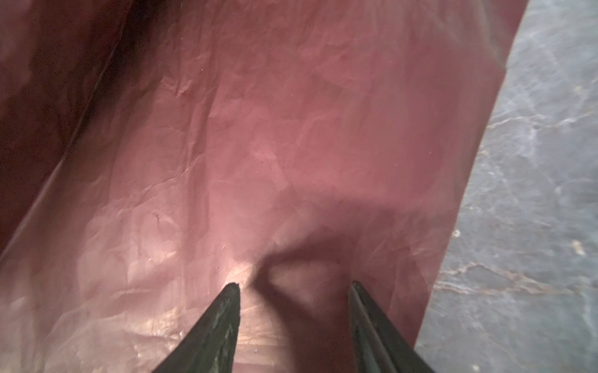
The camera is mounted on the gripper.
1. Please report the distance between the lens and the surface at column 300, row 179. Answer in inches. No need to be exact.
Close to 4 in.
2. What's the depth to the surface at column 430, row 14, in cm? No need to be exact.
Its depth is about 11 cm.
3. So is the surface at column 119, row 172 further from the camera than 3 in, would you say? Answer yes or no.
yes
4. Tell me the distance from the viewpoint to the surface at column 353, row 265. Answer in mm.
Estimated at 96 mm.
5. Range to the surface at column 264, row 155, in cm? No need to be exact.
I'd say 11 cm.
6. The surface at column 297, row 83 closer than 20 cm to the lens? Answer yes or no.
yes
